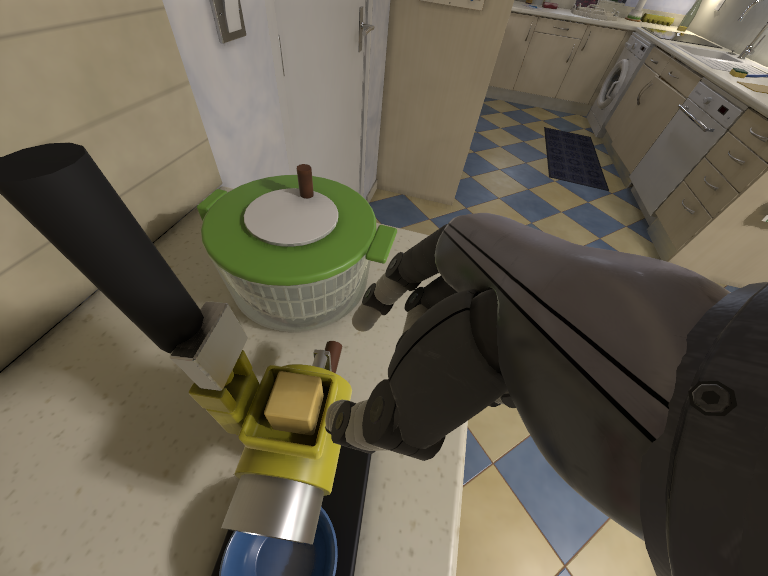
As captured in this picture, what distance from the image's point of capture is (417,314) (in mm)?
157

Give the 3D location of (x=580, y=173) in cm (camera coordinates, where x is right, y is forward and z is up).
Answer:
(179.3, 283.7, 104.5)

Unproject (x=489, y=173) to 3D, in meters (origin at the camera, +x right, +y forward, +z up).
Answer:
(0.912, 2.687, 0.990)

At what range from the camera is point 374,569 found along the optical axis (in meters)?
0.305

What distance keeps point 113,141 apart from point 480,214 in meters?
0.582

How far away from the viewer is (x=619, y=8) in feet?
11.430

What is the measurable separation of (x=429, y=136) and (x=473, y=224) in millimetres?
2133

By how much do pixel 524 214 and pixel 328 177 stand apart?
62.77 inches

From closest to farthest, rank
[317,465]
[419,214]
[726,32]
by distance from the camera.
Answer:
[317,465], [419,214], [726,32]

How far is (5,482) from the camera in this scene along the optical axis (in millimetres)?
322

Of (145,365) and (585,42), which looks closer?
(145,365)

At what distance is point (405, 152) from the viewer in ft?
6.922

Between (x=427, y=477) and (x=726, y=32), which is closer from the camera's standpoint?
(x=427, y=477)

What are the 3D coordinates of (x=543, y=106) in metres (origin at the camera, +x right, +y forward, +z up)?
(2.009, 3.917, 2.287)

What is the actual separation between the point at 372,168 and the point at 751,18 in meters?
3.445

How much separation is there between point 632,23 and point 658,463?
16.432ft

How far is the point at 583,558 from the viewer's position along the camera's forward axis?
3.369 ft

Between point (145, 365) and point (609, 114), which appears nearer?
point (145, 365)

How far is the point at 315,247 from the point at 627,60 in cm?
433.2

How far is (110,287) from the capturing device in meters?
0.114

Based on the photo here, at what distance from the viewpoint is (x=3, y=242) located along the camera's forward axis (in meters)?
0.366

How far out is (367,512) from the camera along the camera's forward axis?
0.334 m

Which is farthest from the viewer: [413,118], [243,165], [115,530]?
[413,118]
